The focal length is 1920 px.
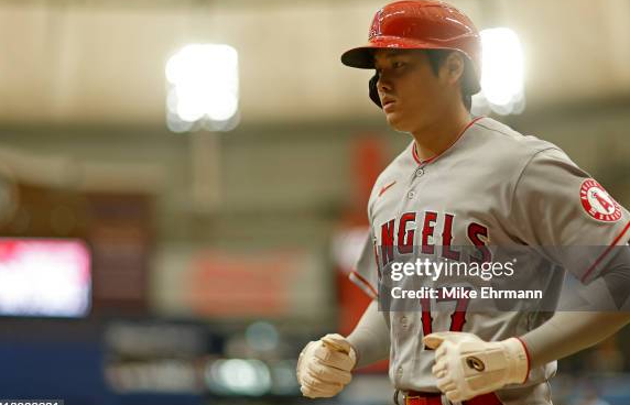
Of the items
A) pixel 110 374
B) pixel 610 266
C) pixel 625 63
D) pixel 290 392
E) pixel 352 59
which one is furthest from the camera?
pixel 625 63

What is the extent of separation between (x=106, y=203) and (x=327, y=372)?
16.5 m

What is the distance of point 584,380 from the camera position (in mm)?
24710

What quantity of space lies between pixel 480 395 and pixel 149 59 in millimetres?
41208

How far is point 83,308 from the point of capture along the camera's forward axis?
1842 cm

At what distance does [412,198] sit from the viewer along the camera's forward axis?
16.7 feet

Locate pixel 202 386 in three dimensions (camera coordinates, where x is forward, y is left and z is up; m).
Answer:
(18.39, 1.08, -1.77)

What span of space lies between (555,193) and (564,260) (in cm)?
16

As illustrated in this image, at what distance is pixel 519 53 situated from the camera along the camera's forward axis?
42064mm

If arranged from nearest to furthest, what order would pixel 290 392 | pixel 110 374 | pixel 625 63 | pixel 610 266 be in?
pixel 610 266 < pixel 110 374 < pixel 290 392 < pixel 625 63

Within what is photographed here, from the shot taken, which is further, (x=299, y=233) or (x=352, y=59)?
(x=299, y=233)

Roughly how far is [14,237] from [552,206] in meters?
13.1

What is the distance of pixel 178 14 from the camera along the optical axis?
45.5 meters

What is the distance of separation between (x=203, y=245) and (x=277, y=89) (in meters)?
4.10

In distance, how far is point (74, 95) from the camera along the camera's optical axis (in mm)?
45105

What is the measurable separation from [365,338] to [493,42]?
3655 centimetres

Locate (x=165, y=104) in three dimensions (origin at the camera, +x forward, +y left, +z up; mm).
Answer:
(45634, 3546, 2342)

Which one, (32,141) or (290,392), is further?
(32,141)

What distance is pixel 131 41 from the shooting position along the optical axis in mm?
45513

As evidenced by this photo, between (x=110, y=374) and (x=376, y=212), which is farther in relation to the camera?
(x=110, y=374)

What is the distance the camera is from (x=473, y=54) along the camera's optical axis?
5086 mm

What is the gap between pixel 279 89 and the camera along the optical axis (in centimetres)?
4554

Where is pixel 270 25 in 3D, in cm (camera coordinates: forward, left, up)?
(4554, 106, 419)
